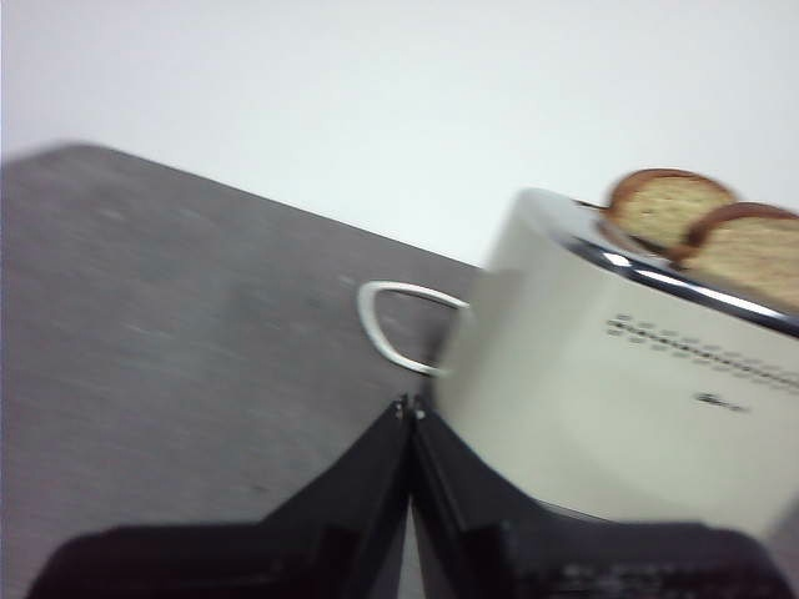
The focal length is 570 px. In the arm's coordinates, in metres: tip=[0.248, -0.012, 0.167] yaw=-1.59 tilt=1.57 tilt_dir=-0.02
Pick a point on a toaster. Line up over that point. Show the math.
Toaster: at (623, 401)
Going straight down, the gripper lands: below the image
Gap right in the image ≈ 0.145 m
Gap up in the image ≈ 0.175 m
Image right, in the arm's axes = (cos(yaw), sin(yaw)) = (cos(-1.59), sin(-1.59)) = (-0.019, -1.000)
Image up, in the arm's axes = (-sin(yaw), cos(yaw)) = (1.000, -0.019)
Move = gap right × image right + gap up × image up = 0.145 × (-0.019, -1.000) + 0.175 × (1.000, -0.019) = (0.172, -0.148) m
New position = tip + move = (0.248, -0.012) + (0.172, -0.148) = (0.420, -0.160) m
Distance to move = √(0.172² + (-0.148)²) = 0.227 m
Lined up before moving (within 0.02 m)? 0.227 ≥ 0.02, so no
